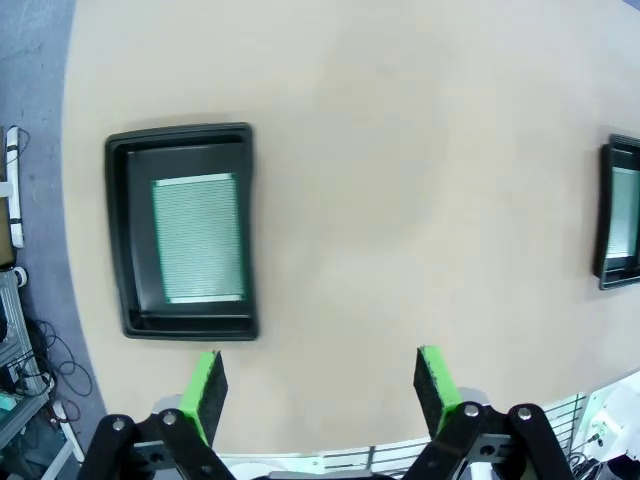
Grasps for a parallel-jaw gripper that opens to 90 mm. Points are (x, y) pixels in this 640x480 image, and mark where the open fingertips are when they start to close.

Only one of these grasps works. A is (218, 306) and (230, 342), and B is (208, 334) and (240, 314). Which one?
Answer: A

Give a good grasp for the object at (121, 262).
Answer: [[227, 234], [266, 234]]

